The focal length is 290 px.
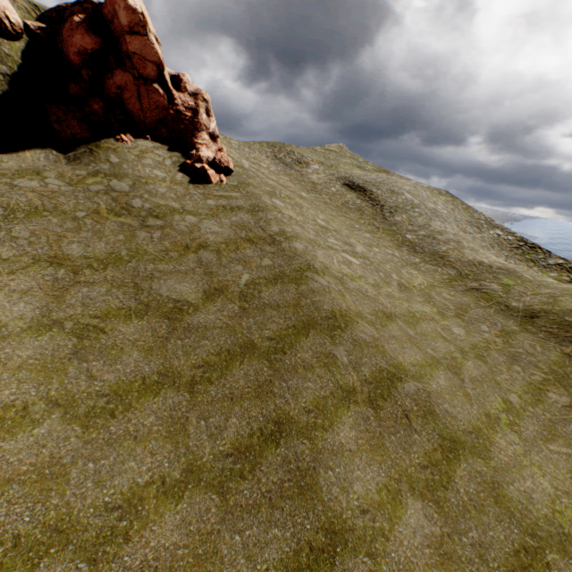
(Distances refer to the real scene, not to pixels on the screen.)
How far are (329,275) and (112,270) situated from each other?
10.5 m

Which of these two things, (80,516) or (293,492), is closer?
(80,516)

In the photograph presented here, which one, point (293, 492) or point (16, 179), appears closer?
point (293, 492)

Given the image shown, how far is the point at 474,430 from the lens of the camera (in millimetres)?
11555

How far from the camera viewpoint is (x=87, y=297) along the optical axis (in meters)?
11.2

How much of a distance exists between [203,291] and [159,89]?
16.3m

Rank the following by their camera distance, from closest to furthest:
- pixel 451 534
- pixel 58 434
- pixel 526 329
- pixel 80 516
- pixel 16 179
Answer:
pixel 80 516, pixel 58 434, pixel 451 534, pixel 16 179, pixel 526 329

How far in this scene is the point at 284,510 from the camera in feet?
26.1

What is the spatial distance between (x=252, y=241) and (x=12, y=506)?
12.9 m

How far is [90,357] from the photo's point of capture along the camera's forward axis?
31.7 feet

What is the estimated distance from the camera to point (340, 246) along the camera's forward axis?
68.4 ft

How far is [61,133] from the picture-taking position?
17.5m

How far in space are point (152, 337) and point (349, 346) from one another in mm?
8021

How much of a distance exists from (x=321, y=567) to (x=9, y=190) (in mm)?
18892

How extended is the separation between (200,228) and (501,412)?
56.8 ft

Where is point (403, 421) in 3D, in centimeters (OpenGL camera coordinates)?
(448, -517, -1091)

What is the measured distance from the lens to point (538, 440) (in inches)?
488

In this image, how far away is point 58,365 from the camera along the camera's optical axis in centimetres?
920

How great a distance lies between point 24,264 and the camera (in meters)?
11.2

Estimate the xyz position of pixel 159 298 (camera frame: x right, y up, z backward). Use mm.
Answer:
(-5348, -510, -12094)

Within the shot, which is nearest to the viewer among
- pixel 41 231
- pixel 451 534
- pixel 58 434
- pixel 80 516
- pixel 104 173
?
pixel 80 516

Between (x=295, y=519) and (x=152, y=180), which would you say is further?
(x=152, y=180)

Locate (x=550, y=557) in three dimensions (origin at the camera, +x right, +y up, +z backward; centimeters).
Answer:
(796, -814, -859)
